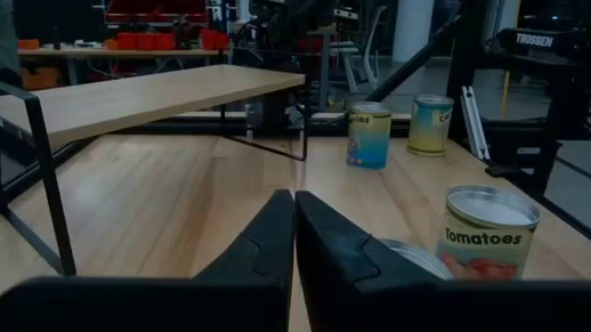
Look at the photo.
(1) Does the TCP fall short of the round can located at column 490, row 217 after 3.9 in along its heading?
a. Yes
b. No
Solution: a.
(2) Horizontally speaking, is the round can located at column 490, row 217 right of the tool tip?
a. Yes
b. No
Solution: a.
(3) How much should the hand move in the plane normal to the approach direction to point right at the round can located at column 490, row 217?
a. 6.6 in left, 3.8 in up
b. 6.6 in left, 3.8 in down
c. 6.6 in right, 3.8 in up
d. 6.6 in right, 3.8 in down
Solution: d.
